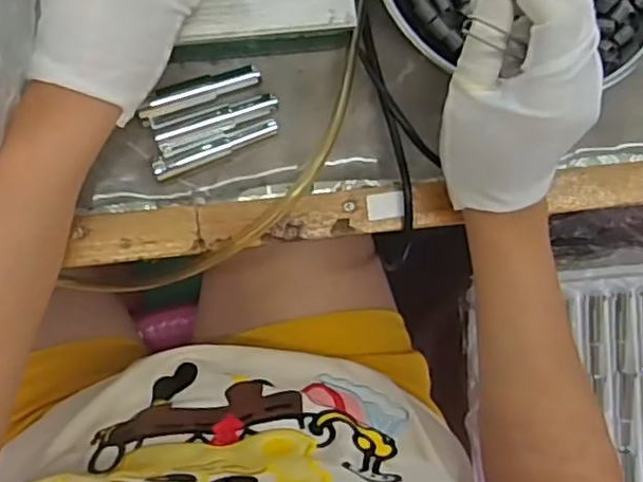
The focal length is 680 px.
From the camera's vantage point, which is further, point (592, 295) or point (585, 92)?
point (592, 295)

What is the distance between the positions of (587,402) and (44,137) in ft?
1.148

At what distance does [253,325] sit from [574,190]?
10.11 inches

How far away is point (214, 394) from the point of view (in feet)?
1.462

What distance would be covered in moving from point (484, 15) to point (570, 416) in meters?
0.243

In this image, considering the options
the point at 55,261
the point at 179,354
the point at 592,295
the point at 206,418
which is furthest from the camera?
the point at 592,295

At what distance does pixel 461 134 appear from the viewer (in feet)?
1.190

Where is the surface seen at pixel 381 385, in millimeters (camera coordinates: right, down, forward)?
(43, 104, 492)

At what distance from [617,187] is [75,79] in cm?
33.6

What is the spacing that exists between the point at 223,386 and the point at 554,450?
21.1 cm

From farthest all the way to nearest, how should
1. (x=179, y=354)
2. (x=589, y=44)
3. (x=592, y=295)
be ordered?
(x=592, y=295)
(x=179, y=354)
(x=589, y=44)

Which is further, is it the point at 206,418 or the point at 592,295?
the point at 592,295

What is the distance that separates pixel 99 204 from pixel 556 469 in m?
0.325

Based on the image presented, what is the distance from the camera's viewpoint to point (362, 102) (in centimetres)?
43.9

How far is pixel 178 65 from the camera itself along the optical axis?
419 mm

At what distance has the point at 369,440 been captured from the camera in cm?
41.3

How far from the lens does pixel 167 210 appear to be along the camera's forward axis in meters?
0.402

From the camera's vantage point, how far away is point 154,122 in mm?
409

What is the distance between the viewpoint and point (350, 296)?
0.569 meters

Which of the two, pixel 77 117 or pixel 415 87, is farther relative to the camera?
pixel 415 87

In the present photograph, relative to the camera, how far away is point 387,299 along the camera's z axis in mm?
586

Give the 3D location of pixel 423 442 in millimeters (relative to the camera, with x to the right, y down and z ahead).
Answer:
(70, 139, 472)

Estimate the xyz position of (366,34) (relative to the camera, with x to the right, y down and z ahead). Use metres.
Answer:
(0.029, -0.132, 0.435)
